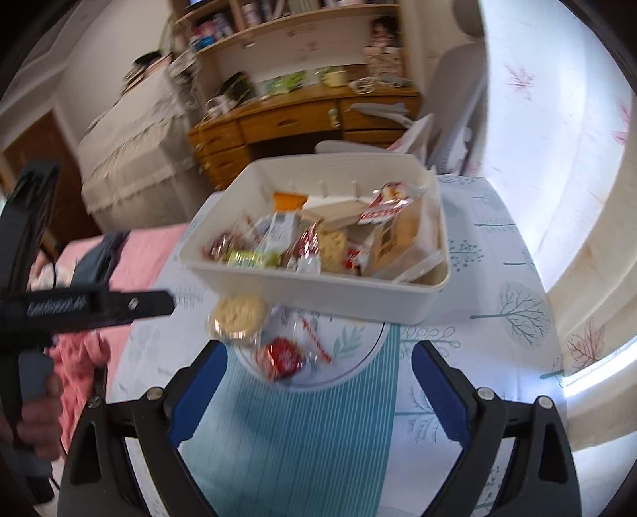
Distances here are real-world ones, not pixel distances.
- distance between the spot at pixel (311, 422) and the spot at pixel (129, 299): 20.0 centimetres
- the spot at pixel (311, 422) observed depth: 21.4 centimetres
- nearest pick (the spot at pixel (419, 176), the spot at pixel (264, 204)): the spot at pixel (419, 176)
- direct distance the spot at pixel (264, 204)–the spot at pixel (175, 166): 114.4 centimetres
